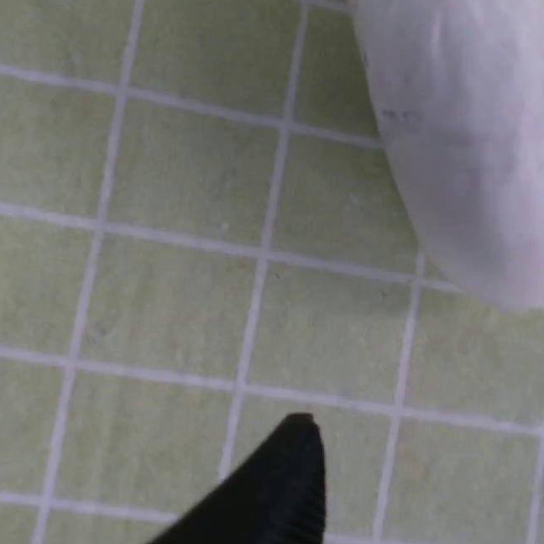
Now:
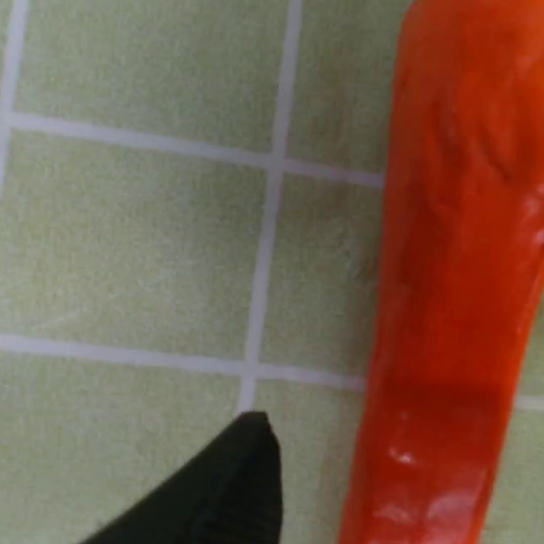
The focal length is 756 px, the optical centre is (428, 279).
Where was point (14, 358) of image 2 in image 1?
out of view
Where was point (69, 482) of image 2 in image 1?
out of view
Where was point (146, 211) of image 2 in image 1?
out of view
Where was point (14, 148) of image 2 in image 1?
out of view
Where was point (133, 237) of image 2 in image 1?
out of view
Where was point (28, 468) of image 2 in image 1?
out of view
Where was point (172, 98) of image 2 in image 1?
out of view
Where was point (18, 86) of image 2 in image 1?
out of view
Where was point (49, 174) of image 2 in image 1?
out of view
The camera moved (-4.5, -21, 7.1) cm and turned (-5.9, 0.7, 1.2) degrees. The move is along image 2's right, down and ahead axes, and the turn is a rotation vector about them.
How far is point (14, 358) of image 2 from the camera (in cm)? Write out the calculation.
Same point in image 1: out of view, so can't triangulate
Depth ≈ 13.3 cm
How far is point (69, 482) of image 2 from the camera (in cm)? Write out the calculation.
Same point in image 1: out of view, so can't triangulate
Depth ≈ 13.5 cm
